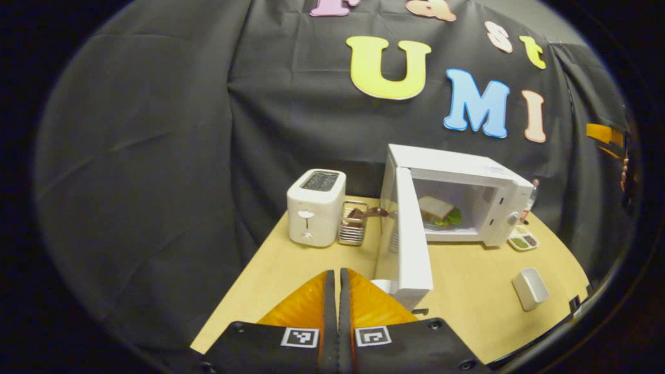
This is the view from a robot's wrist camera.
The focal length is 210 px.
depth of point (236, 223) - 98.0 cm
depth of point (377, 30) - 60.3 cm
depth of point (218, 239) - 76.5 cm
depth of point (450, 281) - 41.4 cm
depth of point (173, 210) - 53.1 cm
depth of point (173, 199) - 52.8 cm
